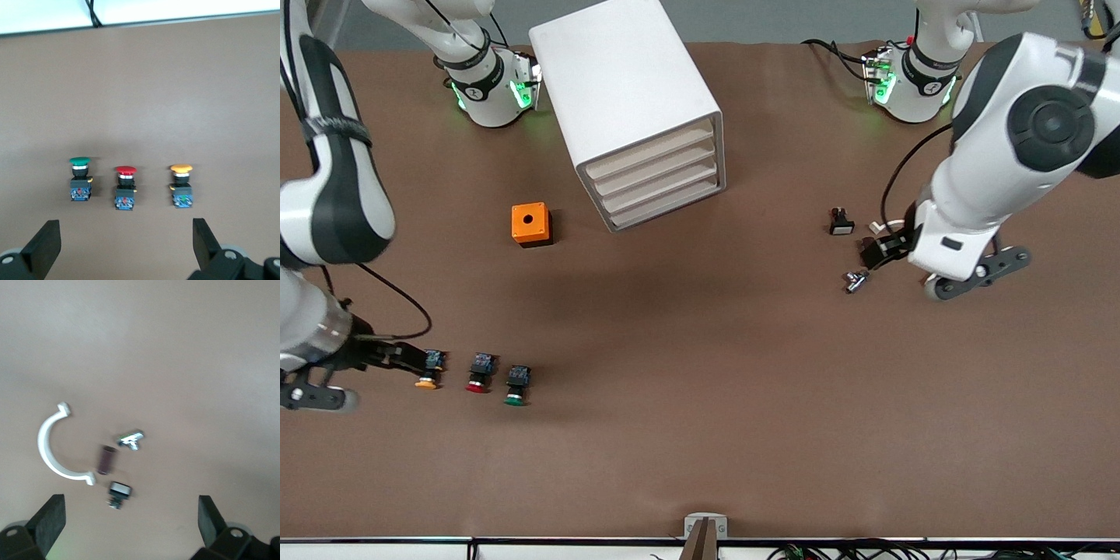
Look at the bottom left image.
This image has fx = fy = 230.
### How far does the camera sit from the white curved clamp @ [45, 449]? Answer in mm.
529 mm

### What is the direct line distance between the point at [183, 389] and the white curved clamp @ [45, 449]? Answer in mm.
344 mm

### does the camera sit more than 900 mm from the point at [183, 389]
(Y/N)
N

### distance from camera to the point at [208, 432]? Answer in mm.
498 mm

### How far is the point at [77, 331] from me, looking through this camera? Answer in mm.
476 mm

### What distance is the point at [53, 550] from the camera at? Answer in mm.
613 mm

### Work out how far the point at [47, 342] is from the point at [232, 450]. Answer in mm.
472 mm

